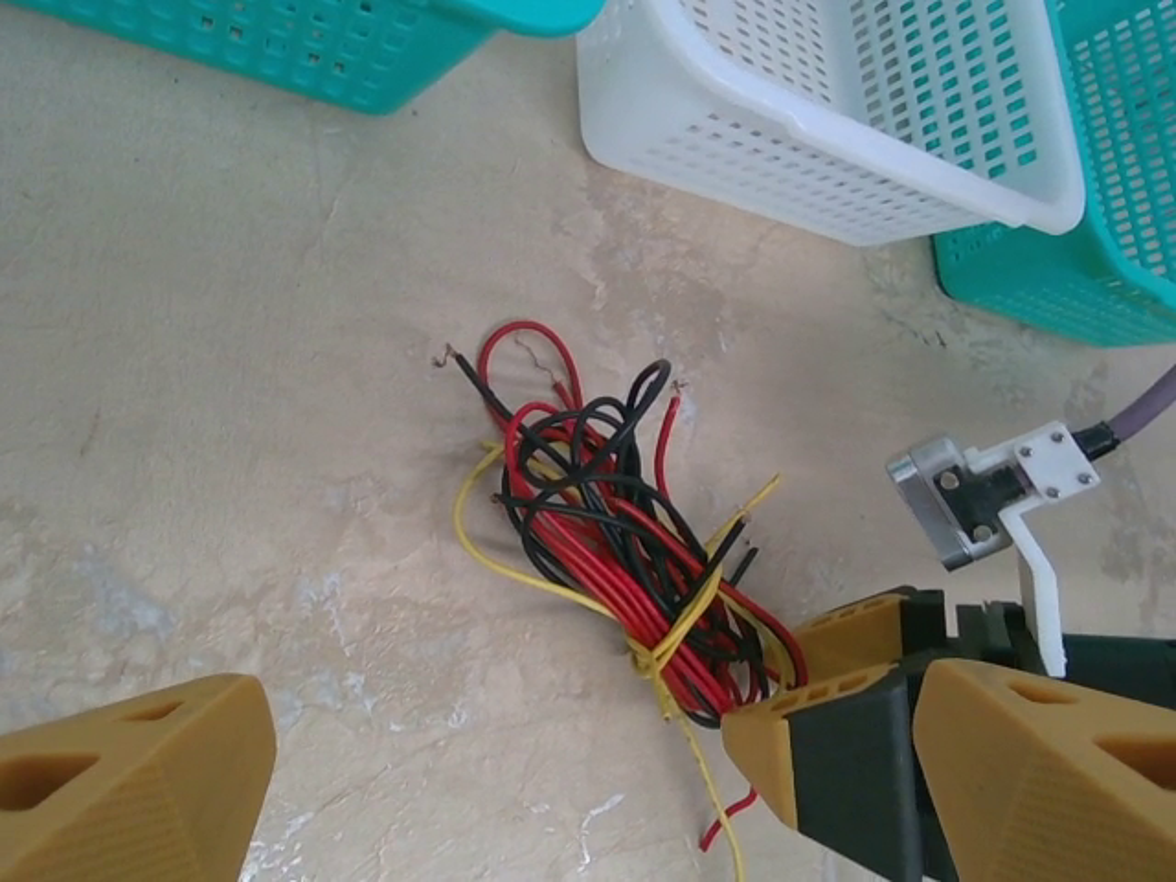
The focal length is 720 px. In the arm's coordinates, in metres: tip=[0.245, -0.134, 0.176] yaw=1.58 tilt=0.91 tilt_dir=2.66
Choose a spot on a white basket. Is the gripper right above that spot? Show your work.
White basket: pixel (717, 111)
Spot straight below the gripper: (323, 680)
Gap right in the picture ~ 0.096 m
Gap up in the picture ~ 0.194 m
Picture right, in the arm's axes = (cos(yaw), sin(yaw)) = (cos(1.58), sin(1.58)) = (-0.009, 1.000)
Picture up, in the arm's axes = (-sin(yaw), cos(yaw)) = (-1.000, -0.009)
Move = gap right * picture right + gap up * picture up = 0.096 * (-0.009, 1.000) + 0.194 * (-1.000, -0.009) = (-0.195, 0.094) m
Goal = tip + move = (0.245, -0.134) + (-0.195, 0.094) = (0.050, -0.040) m
Length of the move = sqrt((-0.195)**2 + 0.094**2) = 0.216 m
Lined up (within 0.02 m)? 0.216 >= 0.02, so no
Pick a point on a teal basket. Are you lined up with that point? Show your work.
Teal basket: pixel (1096, 285)
Spot straight below the gripper: (323, 680)
Gap right in the picture ~ 0.362 m
Gap up in the picture ~ 0.202 m
Picture right, in the arm's axes = (cos(yaw), sin(yaw)) = (cos(1.58), sin(1.58)) = (-0.009, 1.000)
Picture up, in the arm's axes = (-sin(yaw), cos(yaw)) = (-1.000, -0.009)
Move = gap right * picture right + gap up * picture up = 0.362 * (-0.009, 1.000) + 0.202 * (-1.000, -0.009) = (-0.205, 0.360) m
Goal = tip + move = (0.245, -0.134) + (-0.205, 0.360) = (0.040, 0.226) m
Length of the move = sqrt((-0.205)**2 + 0.360**2) = 0.414 m
Lined up (within 0.02 m)? 0.414 >= 0.02, so no
